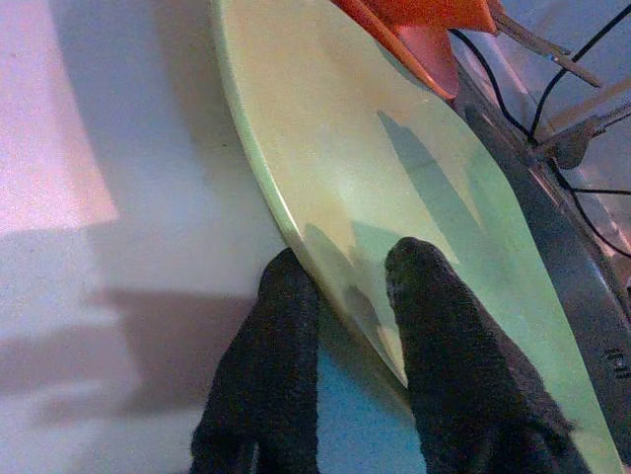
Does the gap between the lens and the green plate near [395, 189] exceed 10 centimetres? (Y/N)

Y

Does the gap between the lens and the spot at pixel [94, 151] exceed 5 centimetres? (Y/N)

Y

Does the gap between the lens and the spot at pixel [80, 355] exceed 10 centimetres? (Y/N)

N

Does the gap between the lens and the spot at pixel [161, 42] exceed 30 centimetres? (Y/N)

N

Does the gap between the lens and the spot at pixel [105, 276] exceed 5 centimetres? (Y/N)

Y

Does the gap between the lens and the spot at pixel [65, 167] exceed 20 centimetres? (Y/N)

N

